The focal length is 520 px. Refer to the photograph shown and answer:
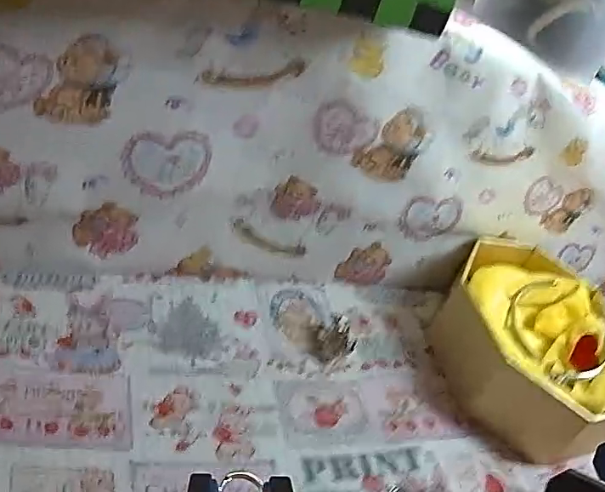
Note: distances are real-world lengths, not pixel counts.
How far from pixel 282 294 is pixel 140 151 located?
0.320 feet

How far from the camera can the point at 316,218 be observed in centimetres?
24.4

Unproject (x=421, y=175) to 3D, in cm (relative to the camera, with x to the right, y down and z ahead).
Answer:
(5.5, -3.4, 24.0)

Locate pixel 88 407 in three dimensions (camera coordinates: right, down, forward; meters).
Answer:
(-0.078, 0.057, 0.172)

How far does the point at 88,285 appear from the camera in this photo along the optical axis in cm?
22.0

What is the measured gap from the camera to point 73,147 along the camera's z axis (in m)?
0.187

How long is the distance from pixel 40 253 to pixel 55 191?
3.3 cm

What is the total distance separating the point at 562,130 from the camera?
0.239m

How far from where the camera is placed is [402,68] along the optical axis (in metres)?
0.202

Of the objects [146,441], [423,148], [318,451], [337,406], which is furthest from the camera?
[423,148]

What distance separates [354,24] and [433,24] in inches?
1.18

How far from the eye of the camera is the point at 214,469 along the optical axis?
16.9 cm

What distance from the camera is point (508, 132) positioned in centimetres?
23.7

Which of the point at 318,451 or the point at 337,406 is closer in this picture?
the point at 318,451

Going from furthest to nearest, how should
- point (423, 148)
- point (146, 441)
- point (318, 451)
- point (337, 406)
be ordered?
point (423, 148) → point (337, 406) → point (318, 451) → point (146, 441)

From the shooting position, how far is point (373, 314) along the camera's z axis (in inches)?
10.27

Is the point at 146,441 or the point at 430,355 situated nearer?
the point at 146,441

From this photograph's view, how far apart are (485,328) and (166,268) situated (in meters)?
0.149

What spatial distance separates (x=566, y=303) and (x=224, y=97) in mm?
220

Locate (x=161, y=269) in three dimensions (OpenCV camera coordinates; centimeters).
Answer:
(-6.6, 1.0, 23.9)

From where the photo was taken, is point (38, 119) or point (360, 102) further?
point (360, 102)

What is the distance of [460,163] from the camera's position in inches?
9.51

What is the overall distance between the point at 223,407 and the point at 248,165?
0.099 meters
